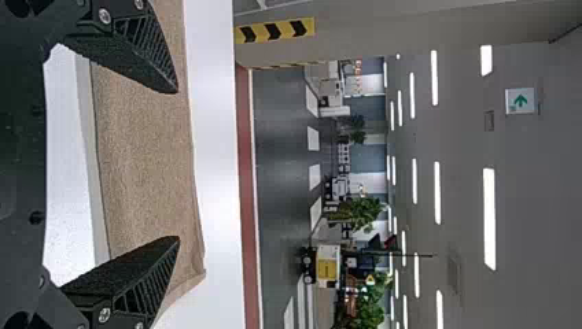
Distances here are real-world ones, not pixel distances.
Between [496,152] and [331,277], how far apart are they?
3.327 meters

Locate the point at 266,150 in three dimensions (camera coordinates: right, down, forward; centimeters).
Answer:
(-35.9, -16.6, 376.1)

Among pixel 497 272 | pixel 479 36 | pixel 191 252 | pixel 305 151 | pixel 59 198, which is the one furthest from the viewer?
pixel 305 151

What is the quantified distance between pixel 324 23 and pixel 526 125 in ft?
7.404

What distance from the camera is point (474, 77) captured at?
403.2cm

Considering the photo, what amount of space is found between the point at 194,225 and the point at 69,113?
237mm

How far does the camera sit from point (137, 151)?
1.122ft

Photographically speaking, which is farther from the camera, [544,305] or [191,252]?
[544,305]

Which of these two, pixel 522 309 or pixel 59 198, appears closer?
pixel 59 198

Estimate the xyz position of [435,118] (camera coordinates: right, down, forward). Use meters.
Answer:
(2.841, -0.906, 6.011)

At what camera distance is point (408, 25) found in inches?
81.96

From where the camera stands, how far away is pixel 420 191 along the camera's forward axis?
7.691 meters

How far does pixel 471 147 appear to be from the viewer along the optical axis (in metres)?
4.240

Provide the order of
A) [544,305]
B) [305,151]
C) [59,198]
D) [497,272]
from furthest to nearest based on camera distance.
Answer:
[305,151] → [497,272] → [544,305] → [59,198]

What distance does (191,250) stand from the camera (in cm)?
44.4

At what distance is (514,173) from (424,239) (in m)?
4.717

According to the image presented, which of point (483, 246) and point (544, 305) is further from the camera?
point (483, 246)

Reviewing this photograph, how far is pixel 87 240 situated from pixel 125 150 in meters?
0.098

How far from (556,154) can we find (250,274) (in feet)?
9.668

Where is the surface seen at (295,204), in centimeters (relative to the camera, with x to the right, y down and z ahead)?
(0.6, 73.5, 525.9)

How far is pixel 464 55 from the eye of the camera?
437.0cm

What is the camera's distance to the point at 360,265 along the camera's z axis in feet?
37.788

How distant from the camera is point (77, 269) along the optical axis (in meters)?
0.276
